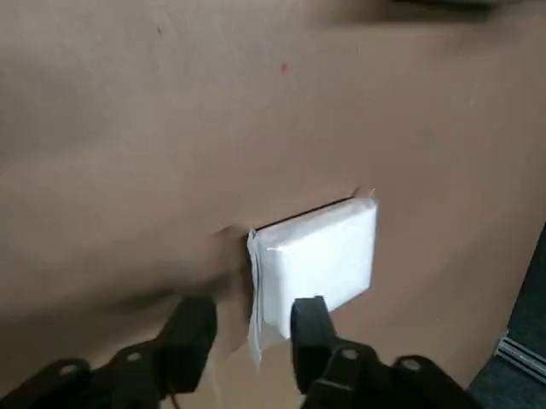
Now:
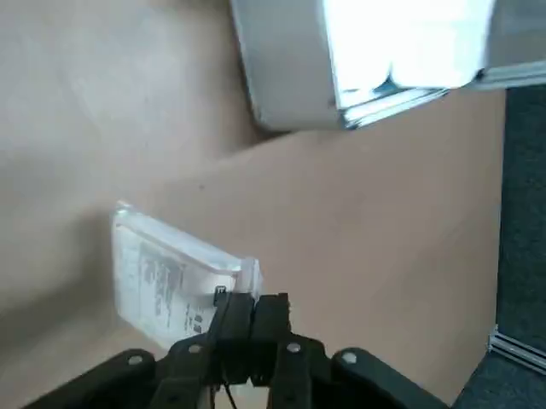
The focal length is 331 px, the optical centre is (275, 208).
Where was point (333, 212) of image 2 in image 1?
[420, 168]
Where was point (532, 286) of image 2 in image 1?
out of view
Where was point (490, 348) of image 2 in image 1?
[497, 352]
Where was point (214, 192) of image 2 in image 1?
[296, 92]
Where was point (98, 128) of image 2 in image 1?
out of view
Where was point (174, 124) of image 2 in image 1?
out of view
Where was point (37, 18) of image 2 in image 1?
out of view
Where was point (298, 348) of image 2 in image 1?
on the gripper
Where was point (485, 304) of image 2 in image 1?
[506, 307]
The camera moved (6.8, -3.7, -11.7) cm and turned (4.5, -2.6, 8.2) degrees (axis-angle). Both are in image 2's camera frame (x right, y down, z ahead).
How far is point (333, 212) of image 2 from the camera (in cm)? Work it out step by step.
Match in image 1: (420, 168)
Lens distortion: small
Corrected for the turn = (420, 168) rotated by (-4.5, 2.6, -8.2) degrees = (431, 172)
Disparity in x = 431 - 333 = 98 px
Pixels from centre = 431 - 275 = 156 px
Depth = (focal length * move right - pixels from centre * move ahead) / disparity = (331 * 6.8 - 156 * (-11.7)) / 98 = (2250.8 - (-1825.2)) / 98 = 4076 / 98 = 41.6 cm
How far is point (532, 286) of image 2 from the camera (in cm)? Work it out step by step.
Match in image 1: out of view, so can't triangulate
Depth by eye ≈ 81.2 cm
